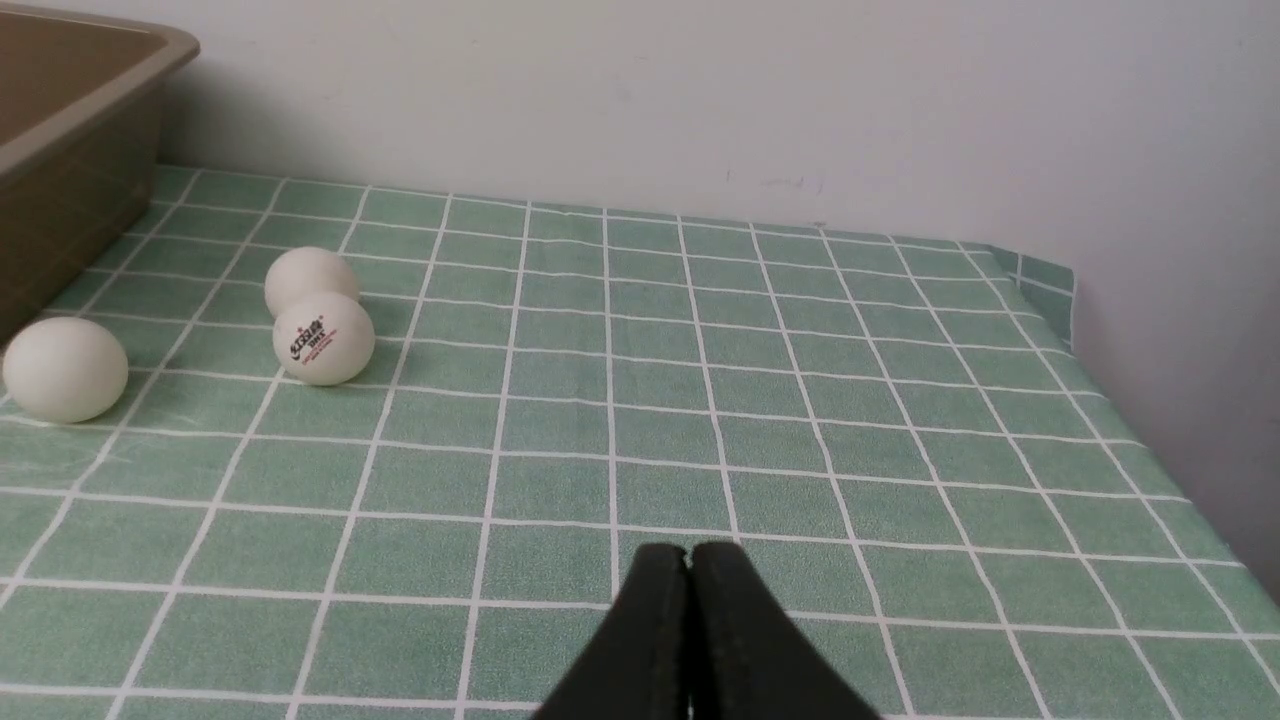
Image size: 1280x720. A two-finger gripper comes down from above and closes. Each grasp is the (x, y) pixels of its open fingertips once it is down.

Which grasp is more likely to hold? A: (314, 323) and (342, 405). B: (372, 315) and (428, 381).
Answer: A

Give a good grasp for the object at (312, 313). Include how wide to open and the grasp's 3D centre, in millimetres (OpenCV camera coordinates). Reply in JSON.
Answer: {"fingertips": [[260, 391], [388, 334]], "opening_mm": 64, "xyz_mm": [-140, -6, 386]}

